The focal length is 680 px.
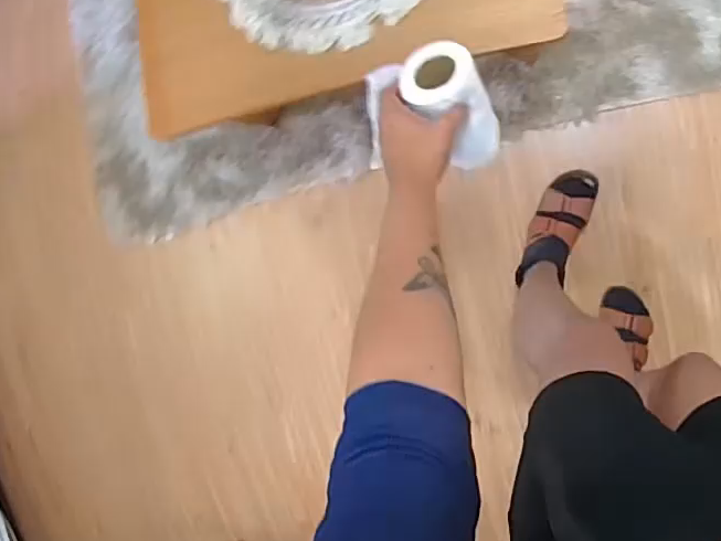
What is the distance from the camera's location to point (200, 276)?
1.366m

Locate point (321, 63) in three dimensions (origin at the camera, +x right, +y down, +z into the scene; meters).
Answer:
(-0.060, -0.258, 0.840)

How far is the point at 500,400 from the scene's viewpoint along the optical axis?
124.7 cm

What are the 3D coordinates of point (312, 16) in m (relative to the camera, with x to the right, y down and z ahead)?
(-0.079, -0.324, 0.847)

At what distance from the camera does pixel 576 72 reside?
1103 millimetres

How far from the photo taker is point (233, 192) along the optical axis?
130.6 cm

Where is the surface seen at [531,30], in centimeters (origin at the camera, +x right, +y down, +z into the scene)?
(19.6, -29.5, 78.0)

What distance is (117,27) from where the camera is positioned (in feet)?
4.305

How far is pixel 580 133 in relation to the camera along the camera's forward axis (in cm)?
113.8

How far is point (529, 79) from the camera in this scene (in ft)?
3.724

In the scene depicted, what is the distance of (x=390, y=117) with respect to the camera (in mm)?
595

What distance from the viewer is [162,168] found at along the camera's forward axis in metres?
1.324
